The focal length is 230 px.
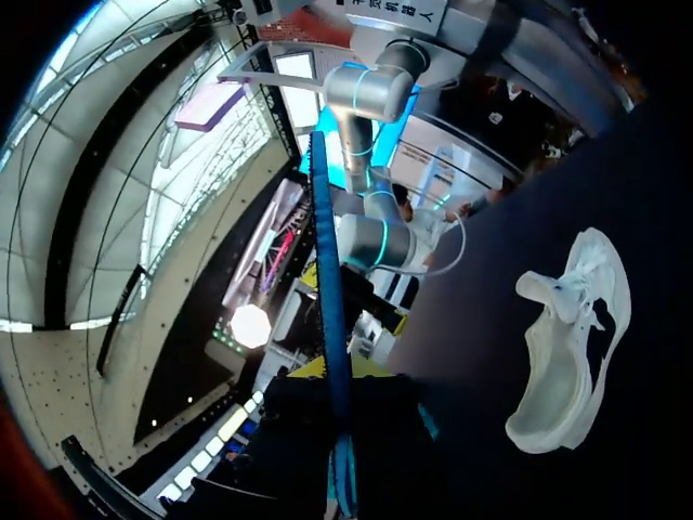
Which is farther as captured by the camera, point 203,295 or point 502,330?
point 203,295

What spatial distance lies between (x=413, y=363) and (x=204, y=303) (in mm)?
6254

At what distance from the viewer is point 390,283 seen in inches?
84.93

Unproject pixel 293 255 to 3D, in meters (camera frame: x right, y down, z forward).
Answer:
(-1.486, -0.299, 6.636)

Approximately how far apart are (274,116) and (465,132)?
499.6 cm

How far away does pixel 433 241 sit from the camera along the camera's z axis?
1426 mm

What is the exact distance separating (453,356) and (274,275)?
6.345m

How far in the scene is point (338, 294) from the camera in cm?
7.6

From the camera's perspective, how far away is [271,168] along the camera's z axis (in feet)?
19.052

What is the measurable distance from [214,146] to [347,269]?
5458 mm

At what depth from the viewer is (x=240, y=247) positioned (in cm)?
609.0

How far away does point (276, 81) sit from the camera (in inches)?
65.61

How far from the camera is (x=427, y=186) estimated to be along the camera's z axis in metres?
2.162

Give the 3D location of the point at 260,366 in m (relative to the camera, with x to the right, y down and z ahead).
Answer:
(-2.578, 3.108, 6.215)

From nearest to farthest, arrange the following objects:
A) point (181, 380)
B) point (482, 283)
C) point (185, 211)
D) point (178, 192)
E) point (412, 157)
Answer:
point (482, 283) < point (412, 157) < point (178, 192) < point (185, 211) < point (181, 380)

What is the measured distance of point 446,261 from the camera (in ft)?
2.775

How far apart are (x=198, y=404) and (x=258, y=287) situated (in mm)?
4681

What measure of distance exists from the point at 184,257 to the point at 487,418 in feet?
19.540

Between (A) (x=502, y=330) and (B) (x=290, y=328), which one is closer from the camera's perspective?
(A) (x=502, y=330)

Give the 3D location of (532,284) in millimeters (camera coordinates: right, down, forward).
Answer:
(173, 18, 159)

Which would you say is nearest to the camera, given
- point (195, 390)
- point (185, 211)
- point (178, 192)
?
point (178, 192)

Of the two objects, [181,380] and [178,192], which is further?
[181,380]

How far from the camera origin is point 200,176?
419.0cm
